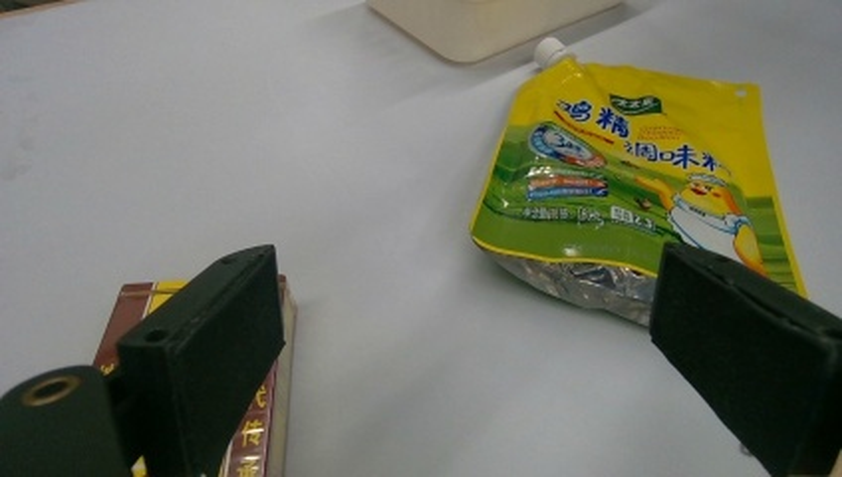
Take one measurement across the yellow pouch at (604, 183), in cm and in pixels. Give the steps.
Actual size ≈ 14.8 cm
Edges: (493, 157), (785, 226)
Size in pixels = sqrt((785 - 493)^2 + (226 - 157)^2) = 300 px
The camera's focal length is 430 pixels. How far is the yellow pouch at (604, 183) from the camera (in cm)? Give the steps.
Depth = focal length * actual size / size in pixels = 430 * 14.8 / 300 = 21.2 cm
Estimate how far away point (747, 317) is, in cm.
7.1
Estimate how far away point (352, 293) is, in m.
0.188
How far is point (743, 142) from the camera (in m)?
0.254
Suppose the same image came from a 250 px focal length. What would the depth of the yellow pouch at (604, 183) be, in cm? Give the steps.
Depth = focal length * actual size / size in pixels = 250 * 14.8 / 300 = 12.3 cm
